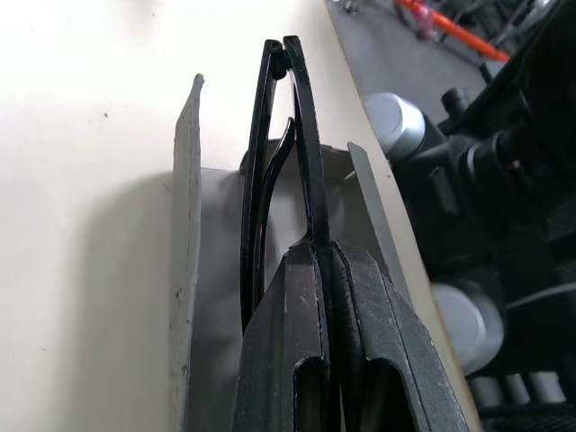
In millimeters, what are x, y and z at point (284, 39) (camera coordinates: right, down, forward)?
(-1, -57, 111)

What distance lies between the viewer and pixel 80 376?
4.17 inches

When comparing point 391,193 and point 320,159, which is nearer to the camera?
point 320,159

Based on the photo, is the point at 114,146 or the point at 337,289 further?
the point at 114,146

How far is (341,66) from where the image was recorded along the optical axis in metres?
0.239

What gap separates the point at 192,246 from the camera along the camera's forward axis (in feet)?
0.355

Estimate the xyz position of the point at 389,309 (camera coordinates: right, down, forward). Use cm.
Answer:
(1.9, 1.7, 6.7)

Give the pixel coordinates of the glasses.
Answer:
[306, 135]

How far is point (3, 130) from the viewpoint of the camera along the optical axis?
12.7cm

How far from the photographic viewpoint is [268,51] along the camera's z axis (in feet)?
0.370

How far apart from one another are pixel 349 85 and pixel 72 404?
0.221 metres

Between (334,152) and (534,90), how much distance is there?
8.18 inches

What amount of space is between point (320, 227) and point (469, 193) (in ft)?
0.980

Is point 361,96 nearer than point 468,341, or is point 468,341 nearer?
point 361,96

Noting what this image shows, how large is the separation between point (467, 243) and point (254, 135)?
11.91 inches

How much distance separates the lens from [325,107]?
21.4 cm

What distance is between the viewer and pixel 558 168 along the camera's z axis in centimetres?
26.9

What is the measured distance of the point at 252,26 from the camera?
0.216 meters
